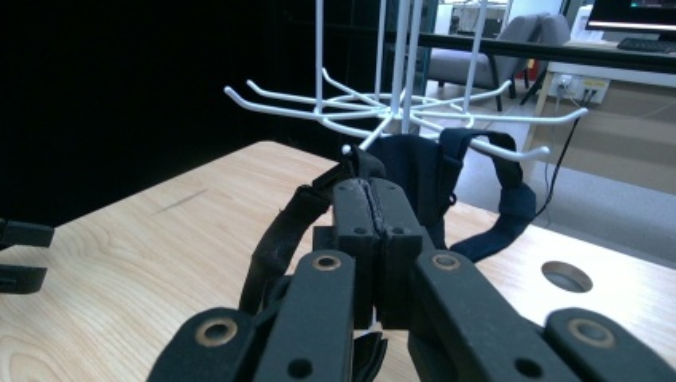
Of the two, the black fabric at 423,177 and pixel 297,53, the one nearest the camera is the black fabric at 423,177.
Of the two, pixel 21,317 and pixel 584,124, the one nearest the camera is pixel 21,317.
Of the two, pixel 18,319 and pixel 179,226, the one nearest the camera is pixel 18,319.
